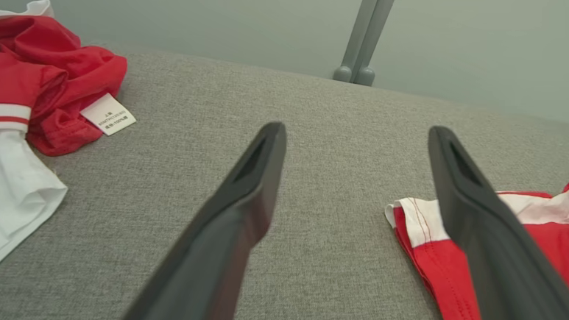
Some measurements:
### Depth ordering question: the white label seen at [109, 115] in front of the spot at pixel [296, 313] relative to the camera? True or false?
false

